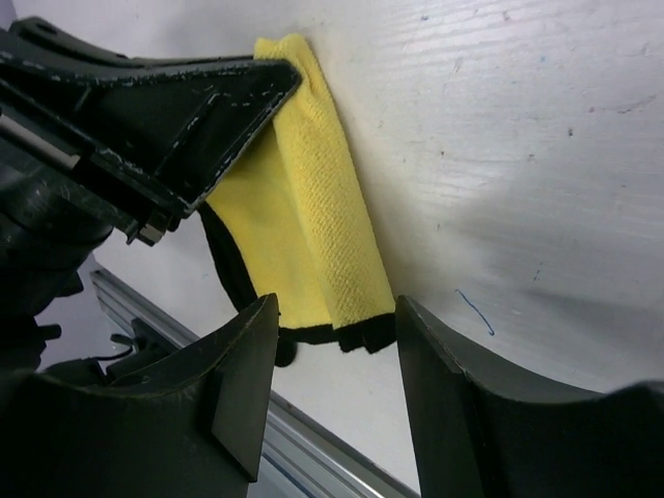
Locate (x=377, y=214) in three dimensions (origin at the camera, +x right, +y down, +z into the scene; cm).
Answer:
(1.7, -1.9, 19.3)

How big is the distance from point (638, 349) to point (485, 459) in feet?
0.335

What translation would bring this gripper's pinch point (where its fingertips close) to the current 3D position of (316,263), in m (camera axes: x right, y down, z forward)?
(-0.009, -0.015, 0.031)

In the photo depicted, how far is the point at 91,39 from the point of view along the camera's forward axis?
37.5 cm

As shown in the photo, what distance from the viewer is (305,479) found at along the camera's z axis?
1.102ft

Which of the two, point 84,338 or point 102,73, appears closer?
point 102,73

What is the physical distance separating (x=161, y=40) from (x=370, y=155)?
0.667ft

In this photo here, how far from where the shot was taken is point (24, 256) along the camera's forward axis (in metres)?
0.196

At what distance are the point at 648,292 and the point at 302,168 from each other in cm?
13.3

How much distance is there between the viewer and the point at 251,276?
0.255 meters

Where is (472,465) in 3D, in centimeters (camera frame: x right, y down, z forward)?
(2.1, 3.4, 6.5)

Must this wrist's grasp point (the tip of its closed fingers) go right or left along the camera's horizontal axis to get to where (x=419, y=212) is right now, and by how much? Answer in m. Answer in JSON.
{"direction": "right", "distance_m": 0.035}

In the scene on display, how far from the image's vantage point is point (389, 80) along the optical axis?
6.48 inches

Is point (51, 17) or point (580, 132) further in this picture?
point (51, 17)

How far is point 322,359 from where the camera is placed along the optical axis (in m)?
0.266

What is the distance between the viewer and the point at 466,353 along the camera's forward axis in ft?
0.297

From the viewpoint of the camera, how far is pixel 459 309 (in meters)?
0.177

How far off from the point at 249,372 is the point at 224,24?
0.210 metres

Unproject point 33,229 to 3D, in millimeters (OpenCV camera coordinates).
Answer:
(-143, -12, 188)

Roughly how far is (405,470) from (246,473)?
0.565ft

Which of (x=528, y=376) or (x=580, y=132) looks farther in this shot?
(x=580, y=132)

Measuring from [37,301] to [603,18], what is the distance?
28.0 cm

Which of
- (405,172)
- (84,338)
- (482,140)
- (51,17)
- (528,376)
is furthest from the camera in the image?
(84,338)

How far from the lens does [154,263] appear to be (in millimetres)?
455

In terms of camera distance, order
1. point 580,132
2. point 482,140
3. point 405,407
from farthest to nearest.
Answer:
point 405,407 > point 482,140 > point 580,132

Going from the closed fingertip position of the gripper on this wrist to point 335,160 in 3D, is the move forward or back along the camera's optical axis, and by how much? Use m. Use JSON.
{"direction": "forward", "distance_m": 0.030}

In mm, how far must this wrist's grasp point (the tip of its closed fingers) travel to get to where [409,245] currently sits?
53
